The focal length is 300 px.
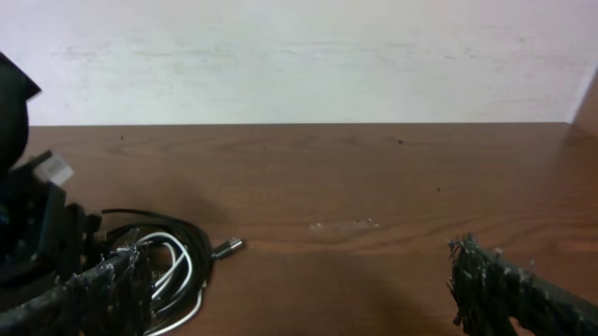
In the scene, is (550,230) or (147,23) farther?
(147,23)

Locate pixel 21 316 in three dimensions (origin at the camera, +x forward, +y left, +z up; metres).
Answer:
(0.061, 0.056, -0.031)

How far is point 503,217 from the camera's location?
362mm

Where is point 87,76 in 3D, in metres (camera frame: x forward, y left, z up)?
(0.562, 0.391, 0.170)

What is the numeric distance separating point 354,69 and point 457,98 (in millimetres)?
210

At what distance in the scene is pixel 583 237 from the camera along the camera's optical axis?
329 mm

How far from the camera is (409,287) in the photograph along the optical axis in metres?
0.282

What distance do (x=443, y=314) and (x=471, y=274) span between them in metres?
0.216

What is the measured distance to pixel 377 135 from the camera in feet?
1.834

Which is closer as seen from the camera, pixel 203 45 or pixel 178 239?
pixel 178 239

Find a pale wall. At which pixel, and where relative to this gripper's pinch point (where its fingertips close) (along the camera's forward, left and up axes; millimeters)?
(299, 56), offset (450, -6, 233)

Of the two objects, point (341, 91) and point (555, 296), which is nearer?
point (555, 296)

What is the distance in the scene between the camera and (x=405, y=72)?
0.557m

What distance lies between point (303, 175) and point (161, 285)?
243 mm

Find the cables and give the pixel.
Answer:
(173, 257)

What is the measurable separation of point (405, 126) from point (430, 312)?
0.403m

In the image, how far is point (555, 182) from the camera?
421mm

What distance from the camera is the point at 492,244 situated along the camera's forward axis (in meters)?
0.323

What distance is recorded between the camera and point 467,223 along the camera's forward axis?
1.161ft
